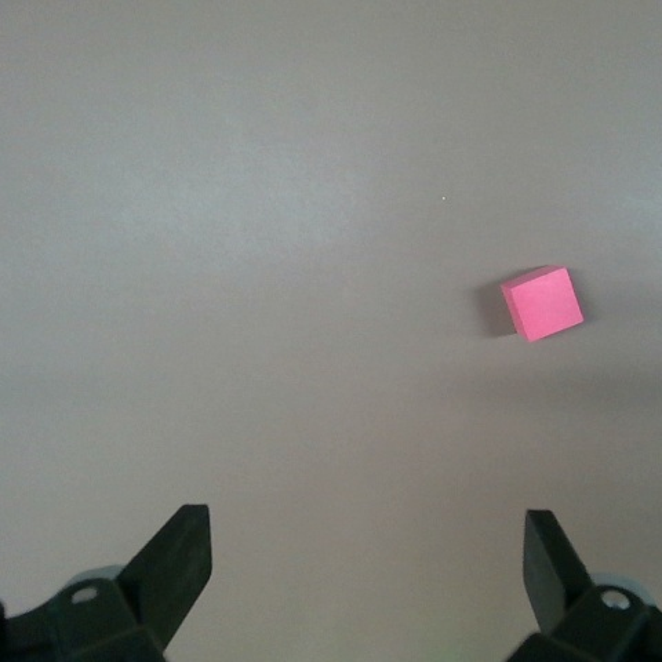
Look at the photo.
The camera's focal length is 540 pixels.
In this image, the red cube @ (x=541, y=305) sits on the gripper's right.
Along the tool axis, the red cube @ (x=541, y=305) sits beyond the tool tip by 38.0 cm.
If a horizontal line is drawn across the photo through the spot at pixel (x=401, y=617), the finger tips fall above it.
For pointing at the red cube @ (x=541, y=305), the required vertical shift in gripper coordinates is up.
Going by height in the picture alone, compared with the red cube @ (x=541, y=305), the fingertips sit lower.
